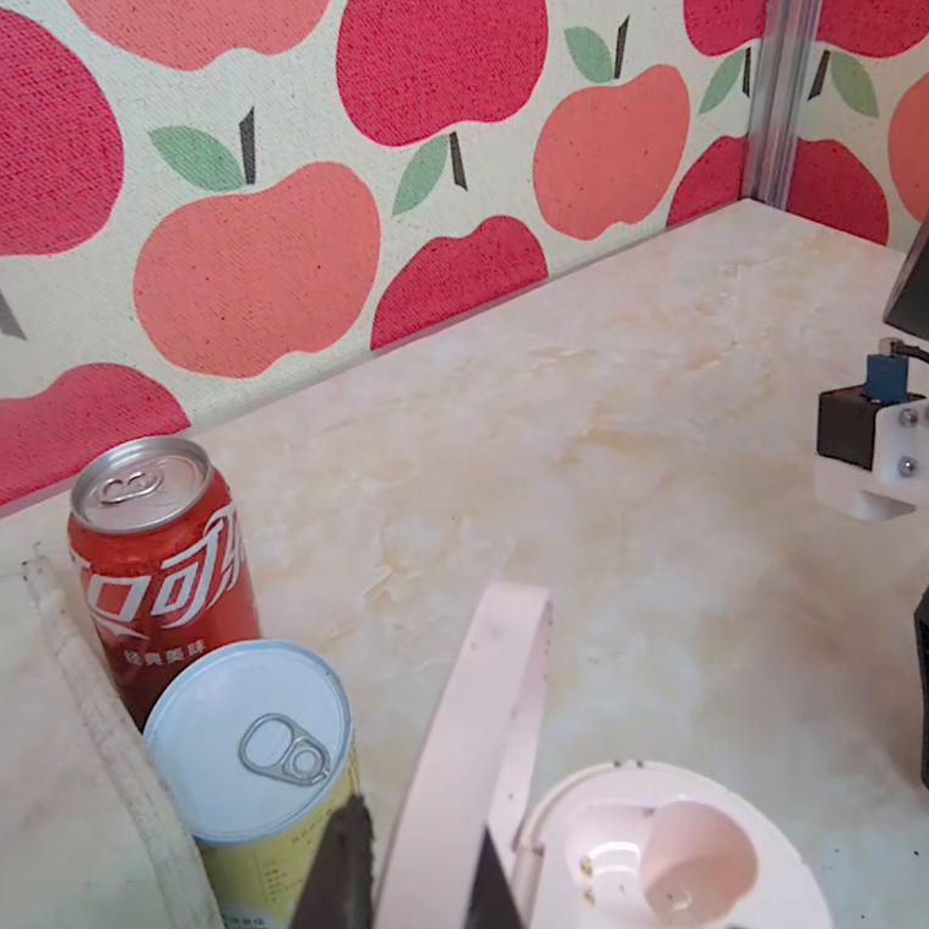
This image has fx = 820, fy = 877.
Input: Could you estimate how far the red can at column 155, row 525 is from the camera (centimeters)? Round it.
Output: Roughly 30 cm.
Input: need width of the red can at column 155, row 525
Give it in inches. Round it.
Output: Around 2 in across.
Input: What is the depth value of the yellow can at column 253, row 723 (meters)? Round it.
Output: It's about 0.29 m away.
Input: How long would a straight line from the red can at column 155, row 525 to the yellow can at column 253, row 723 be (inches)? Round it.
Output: It comes to 3 in.
